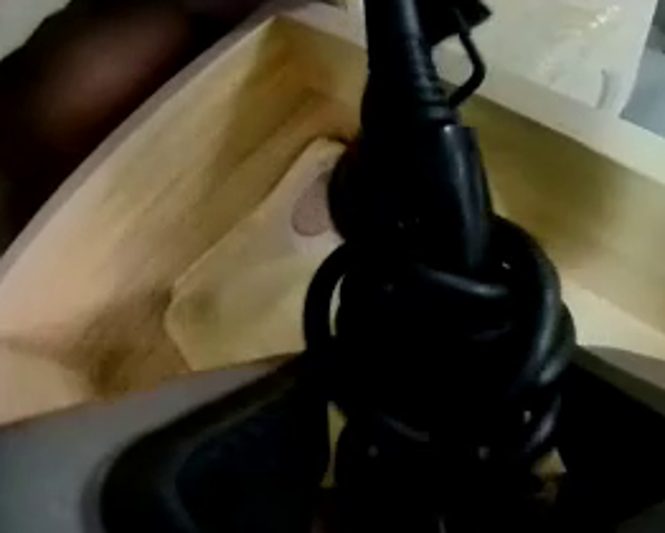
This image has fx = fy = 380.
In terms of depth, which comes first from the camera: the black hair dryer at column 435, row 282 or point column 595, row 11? black hair dryer at column 435, row 282
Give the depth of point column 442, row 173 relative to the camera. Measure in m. 0.080
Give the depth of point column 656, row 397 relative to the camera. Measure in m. 0.065
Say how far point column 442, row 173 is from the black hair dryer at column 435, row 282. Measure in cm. 2.5
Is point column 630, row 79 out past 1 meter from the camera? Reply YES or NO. NO.
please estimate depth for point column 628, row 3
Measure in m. 0.401
